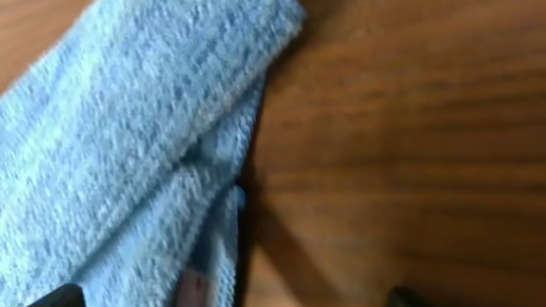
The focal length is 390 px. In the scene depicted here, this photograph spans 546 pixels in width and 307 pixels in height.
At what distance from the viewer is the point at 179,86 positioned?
113 mm

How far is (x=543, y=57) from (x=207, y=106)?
0.082m

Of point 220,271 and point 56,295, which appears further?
point 220,271

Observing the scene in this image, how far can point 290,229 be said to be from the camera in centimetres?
11.8

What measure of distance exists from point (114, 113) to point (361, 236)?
3.29 inches

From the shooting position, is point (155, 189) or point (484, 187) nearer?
point (484, 187)

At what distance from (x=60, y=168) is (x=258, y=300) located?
83mm

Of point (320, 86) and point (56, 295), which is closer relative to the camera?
point (56, 295)

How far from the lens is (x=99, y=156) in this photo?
121mm

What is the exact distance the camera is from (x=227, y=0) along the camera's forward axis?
10.9 centimetres

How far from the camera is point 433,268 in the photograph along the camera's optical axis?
0.318ft

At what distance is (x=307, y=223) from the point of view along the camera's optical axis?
11.5 centimetres

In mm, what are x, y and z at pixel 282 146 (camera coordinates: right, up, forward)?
(3, 2, 124)

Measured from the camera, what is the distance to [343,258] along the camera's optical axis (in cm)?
10.8

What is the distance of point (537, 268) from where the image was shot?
8.7cm

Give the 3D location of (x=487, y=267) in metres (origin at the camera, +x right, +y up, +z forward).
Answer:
(0.048, -0.026, 0.092)

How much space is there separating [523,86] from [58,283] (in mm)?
149
